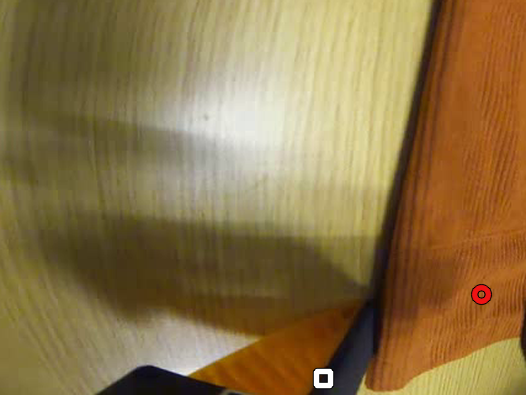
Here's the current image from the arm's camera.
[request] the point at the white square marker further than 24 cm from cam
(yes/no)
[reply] no
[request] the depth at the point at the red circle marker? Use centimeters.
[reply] approx. 15.2 cm
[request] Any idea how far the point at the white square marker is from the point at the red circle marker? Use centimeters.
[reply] approx. 9.9 cm
